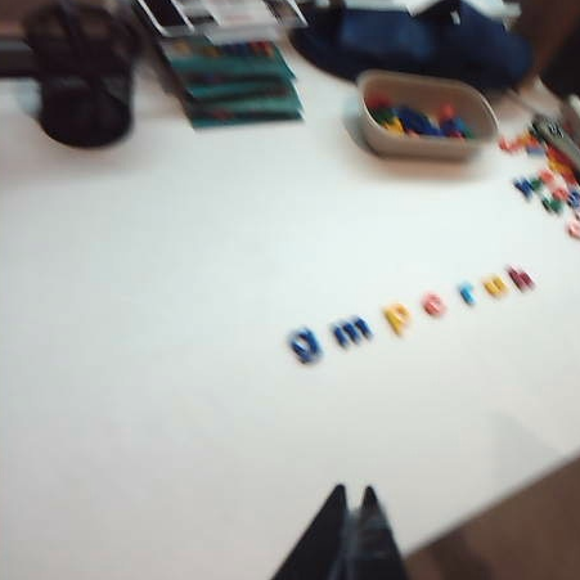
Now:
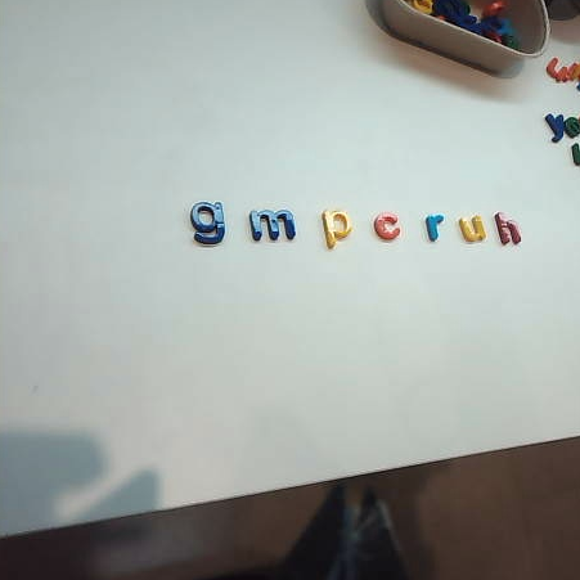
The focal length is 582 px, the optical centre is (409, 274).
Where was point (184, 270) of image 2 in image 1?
[303, 388]
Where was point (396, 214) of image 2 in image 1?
[436, 292]
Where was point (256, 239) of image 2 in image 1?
[345, 347]
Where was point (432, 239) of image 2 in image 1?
[470, 304]
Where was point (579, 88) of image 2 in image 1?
[528, 153]
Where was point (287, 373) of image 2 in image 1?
[407, 444]
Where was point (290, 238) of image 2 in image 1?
[368, 338]
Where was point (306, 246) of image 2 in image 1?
[382, 340]
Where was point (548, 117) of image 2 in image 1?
[516, 184]
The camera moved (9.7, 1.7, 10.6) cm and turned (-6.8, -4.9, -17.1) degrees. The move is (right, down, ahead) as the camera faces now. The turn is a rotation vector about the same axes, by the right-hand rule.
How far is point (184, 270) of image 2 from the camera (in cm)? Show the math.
In image 1: (303, 388)
Lens distortion: small
Without the rotation = (303, 388) rotated by (6.8, 4.9, 17.1) degrees = (336, 290)
Parallax in x = 336 − 184 = 152 px
Pixels from centre = 336 − 409 = -73 px
Depth = (focal length × move right − pixels from centre × move ahead) / parallax = (582 × 9.7 − (-73) × 10.6) / 152 = (5645.4 − (-773.8)) / 152 = 6419.2 / 152 = 42.2 cm
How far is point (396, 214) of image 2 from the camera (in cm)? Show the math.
In image 1: (436, 292)
Lens distortion: small
Without the rotation = (436, 292) rotated by (6.8, 4.9, 17.1) degrees = (489, 238)
Parallax in x = 489 − 396 = 93 px
Pixels from centre = 489 − 409 = 80 px
Depth = (focal length × move right − pixels from centre × move ahead) / parallax = (582 × 9.7 − 80 × 10.6) / 93 = (5645.4 − 848) / 93 = 4797.4 / 93 = 51.6 cm
